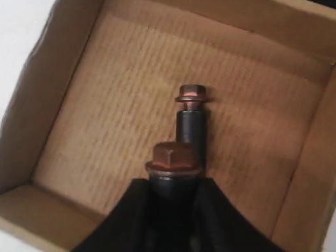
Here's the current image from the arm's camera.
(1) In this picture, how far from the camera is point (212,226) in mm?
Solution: 87mm
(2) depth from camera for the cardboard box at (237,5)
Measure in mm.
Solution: 162mm
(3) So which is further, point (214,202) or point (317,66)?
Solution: Point (317,66)
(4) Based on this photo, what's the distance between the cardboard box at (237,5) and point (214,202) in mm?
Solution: 110mm
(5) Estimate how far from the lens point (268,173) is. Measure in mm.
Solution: 188mm
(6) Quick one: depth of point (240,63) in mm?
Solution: 194mm
